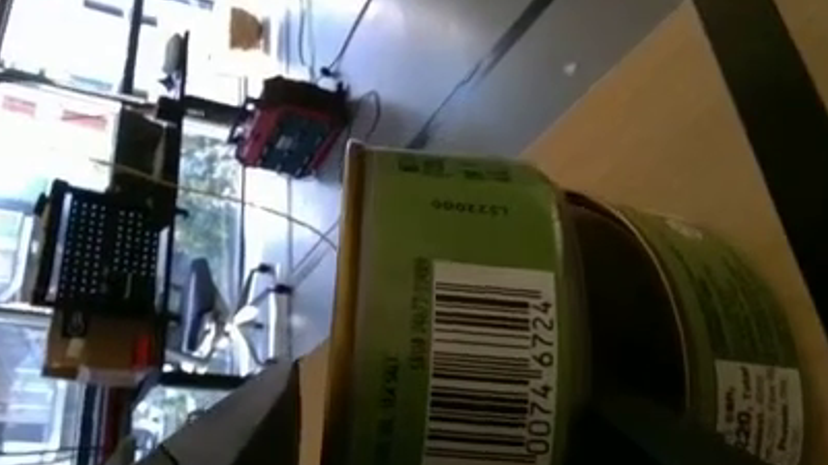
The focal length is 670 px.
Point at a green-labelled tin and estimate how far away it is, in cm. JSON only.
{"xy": [461, 379], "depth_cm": 8.5}
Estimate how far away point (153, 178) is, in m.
2.669
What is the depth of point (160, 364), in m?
2.402
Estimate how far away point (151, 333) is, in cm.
243.4
